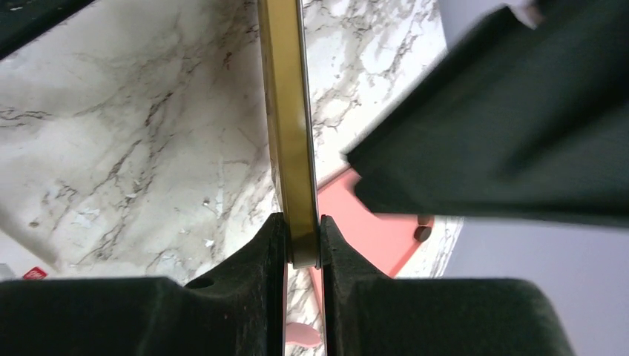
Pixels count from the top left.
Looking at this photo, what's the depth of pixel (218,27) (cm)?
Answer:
Approximately 24.8cm.
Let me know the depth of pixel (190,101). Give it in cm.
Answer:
The depth is 24.3cm.
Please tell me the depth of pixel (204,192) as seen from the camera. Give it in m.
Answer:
0.264m or so.
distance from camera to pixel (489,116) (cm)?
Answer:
7.8cm, roughly.
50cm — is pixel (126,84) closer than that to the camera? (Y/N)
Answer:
Y
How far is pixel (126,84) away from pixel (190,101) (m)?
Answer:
~0.044m
